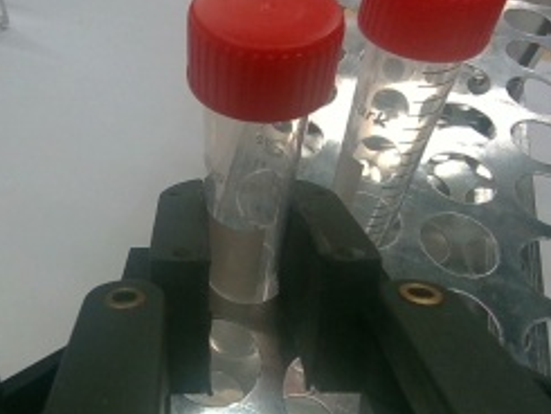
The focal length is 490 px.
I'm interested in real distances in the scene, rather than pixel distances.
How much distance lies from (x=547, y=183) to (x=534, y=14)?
9.1 centimetres

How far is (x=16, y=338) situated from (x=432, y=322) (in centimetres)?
15.1

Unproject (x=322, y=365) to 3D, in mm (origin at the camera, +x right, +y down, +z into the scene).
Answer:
(8, 26, 82)

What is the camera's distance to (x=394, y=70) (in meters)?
0.085

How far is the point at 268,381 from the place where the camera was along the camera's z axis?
8.4cm

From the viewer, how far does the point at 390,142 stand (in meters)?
0.098

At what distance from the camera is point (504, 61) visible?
0.180 meters

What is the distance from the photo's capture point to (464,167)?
0.469 feet

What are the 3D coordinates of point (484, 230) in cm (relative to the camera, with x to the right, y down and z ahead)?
(5.1, 0.6, 12.9)

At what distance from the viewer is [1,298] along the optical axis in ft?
0.565

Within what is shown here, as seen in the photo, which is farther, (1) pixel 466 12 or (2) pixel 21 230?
(2) pixel 21 230

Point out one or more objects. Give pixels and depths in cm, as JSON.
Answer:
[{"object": "metal rack", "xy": [520, 237], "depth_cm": 12.9}, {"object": "red-capped tube", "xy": [250, 127], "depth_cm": 6.9}]

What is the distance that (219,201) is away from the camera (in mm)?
83

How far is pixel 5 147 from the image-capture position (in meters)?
0.219

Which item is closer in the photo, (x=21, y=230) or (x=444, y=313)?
(x=444, y=313)

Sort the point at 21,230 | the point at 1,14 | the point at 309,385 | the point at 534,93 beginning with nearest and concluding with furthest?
the point at 309,385 → the point at 534,93 → the point at 21,230 → the point at 1,14

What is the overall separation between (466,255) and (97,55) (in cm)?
23.2
